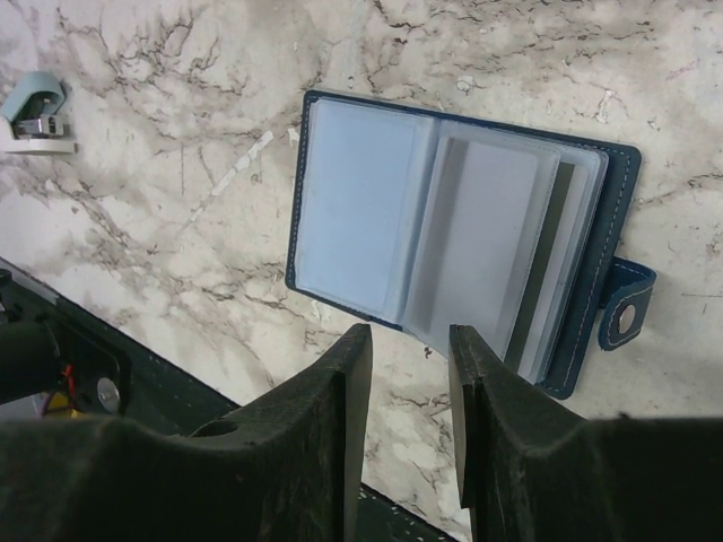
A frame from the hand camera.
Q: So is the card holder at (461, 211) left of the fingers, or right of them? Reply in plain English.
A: Right, no doubt.
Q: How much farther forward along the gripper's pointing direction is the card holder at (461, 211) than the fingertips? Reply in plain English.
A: I'd say 0.067 m.
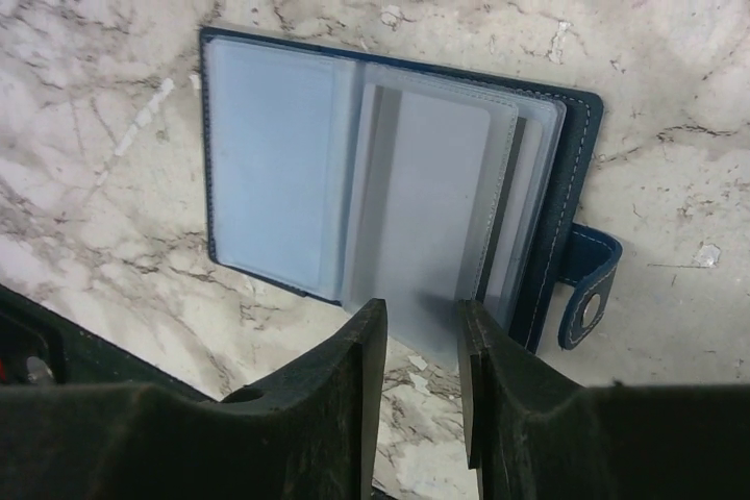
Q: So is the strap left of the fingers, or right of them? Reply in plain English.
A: Right, no doubt.
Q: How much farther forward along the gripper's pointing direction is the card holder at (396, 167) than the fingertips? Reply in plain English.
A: I'd say 0.043 m.
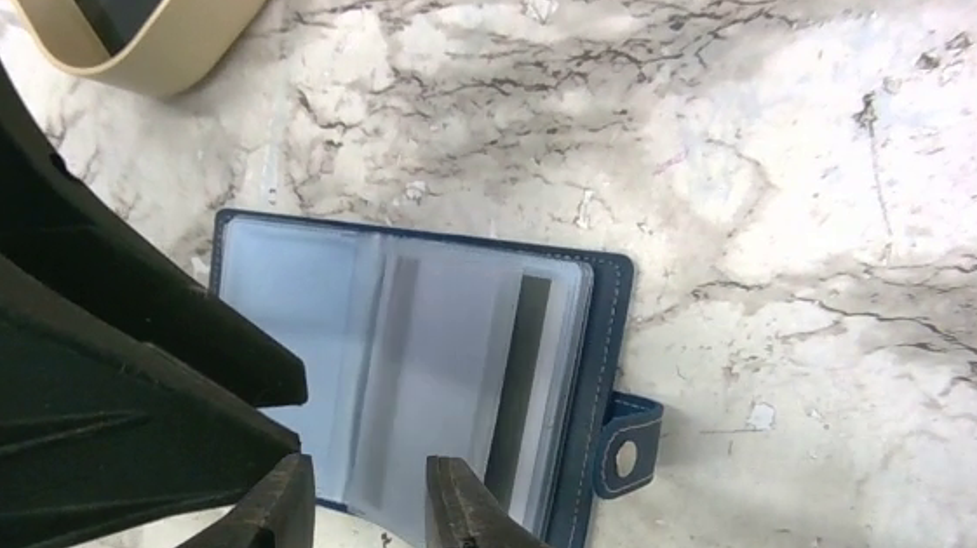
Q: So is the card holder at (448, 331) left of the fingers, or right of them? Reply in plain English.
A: Right, no doubt.
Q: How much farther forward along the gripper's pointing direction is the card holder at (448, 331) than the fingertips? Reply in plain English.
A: I'd say 0.082 m.
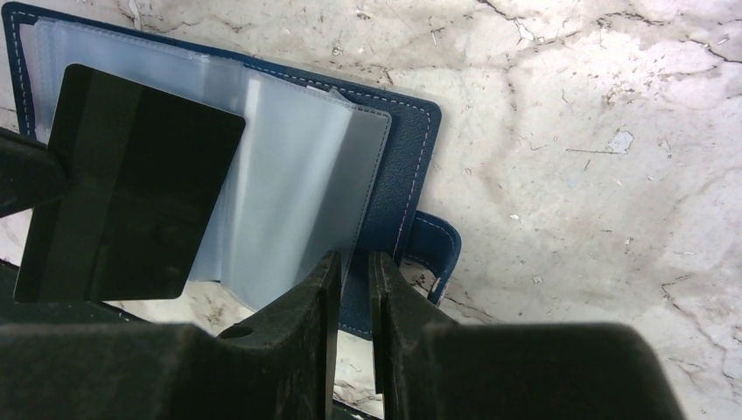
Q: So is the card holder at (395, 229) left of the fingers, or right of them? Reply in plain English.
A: Right, no doubt.
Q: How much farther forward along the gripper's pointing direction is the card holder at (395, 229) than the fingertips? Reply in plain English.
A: I'd say 0.007 m.
